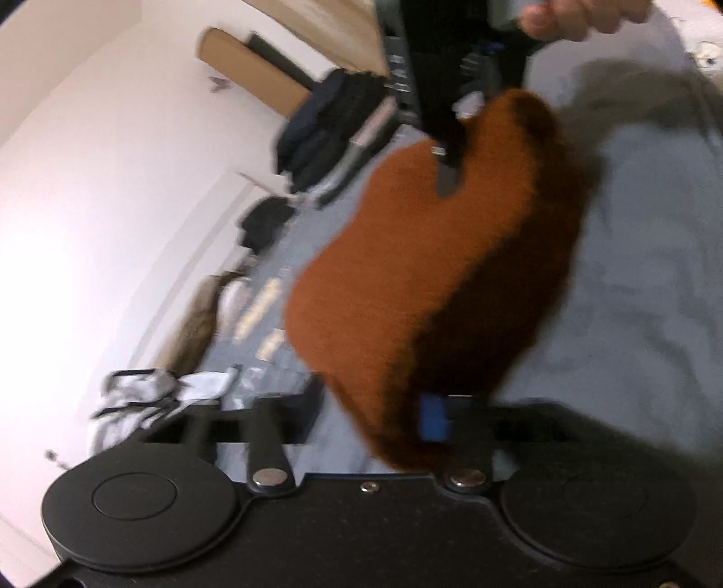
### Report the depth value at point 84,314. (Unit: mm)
I'd say 1326 mm.

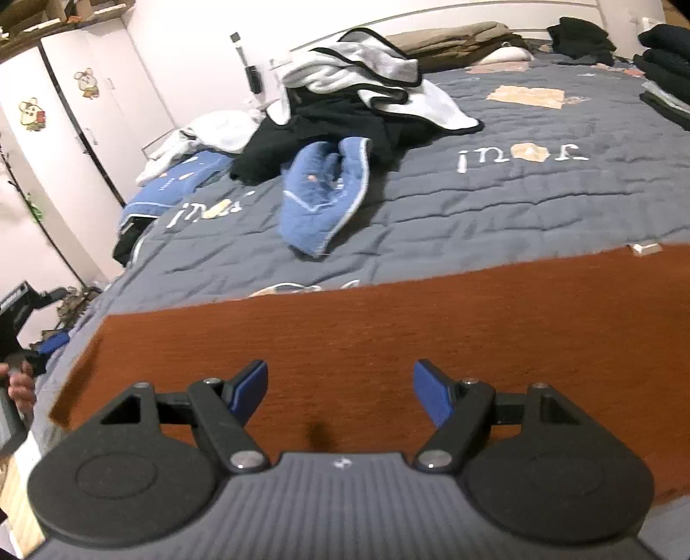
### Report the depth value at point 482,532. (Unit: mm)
I'd say 36 mm.

